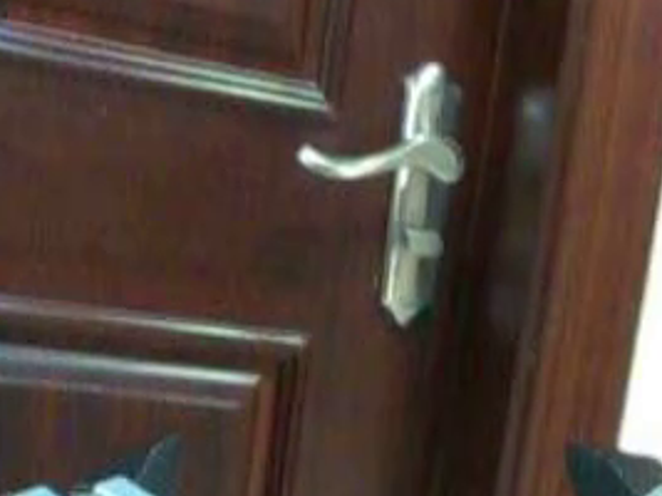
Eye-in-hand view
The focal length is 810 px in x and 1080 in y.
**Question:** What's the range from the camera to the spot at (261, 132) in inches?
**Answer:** 22.3

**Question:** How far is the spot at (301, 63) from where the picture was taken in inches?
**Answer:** 22.4

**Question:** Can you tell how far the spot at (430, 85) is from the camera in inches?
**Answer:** 23.0

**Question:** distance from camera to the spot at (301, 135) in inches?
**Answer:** 22.6

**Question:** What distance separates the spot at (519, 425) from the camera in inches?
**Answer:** 21.4

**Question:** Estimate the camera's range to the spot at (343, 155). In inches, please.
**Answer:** 23.1

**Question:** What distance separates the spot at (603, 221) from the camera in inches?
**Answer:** 20.2

